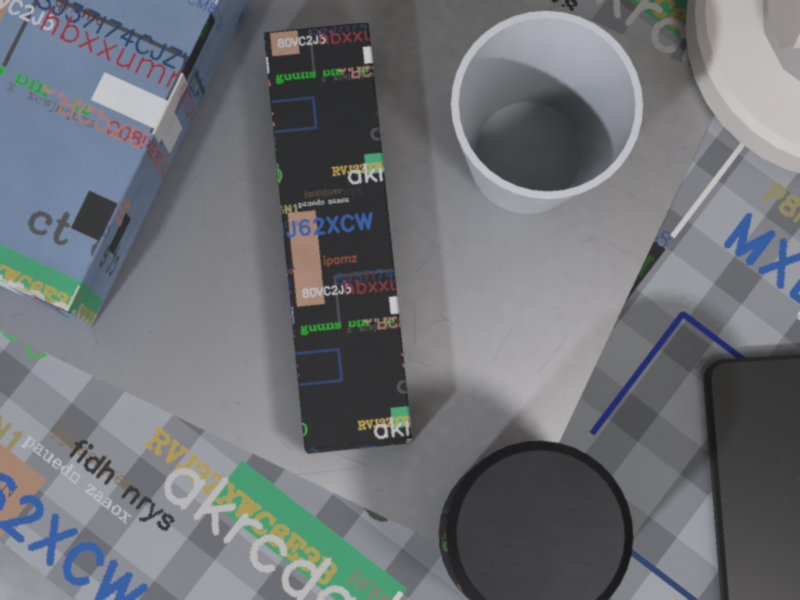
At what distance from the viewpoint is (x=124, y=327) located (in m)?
0.87

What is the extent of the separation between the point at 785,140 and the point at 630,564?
20.1 cm

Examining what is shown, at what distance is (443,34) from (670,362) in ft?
0.60

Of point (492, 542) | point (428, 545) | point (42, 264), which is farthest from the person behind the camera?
point (428, 545)

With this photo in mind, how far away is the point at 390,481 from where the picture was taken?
0.87m

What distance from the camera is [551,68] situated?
0.84 metres

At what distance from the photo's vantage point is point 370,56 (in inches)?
33.51

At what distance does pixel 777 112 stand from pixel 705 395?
13.1 cm

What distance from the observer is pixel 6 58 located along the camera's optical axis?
821mm

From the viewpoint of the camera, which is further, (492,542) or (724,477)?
(724,477)

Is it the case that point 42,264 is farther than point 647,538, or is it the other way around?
point 647,538

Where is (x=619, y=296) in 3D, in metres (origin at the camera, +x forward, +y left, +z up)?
(0.878, -0.100, 0.002)

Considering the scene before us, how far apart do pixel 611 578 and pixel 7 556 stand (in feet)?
2.83

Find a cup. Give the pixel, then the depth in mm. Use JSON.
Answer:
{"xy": [545, 109], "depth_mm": 884}

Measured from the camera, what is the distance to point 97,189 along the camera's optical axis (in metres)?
0.81

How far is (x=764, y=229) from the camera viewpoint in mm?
884

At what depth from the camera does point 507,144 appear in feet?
2.89

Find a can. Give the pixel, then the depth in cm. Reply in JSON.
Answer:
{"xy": [536, 526], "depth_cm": 75.5}

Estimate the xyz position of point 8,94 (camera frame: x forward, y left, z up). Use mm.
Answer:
(819, 167, 87)
